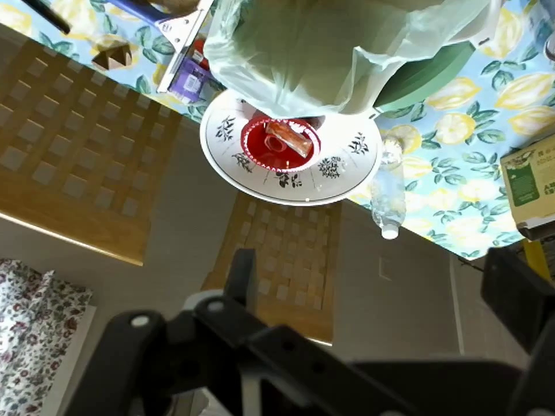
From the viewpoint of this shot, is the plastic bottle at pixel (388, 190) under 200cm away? yes
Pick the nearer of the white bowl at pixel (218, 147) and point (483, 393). point (483, 393)
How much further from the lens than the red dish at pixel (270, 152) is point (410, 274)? about 143.7cm
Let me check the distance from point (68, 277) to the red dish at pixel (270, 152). about 82.7cm
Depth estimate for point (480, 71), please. about 67.5cm
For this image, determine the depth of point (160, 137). about 102.3cm
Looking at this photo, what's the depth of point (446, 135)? about 79.2cm
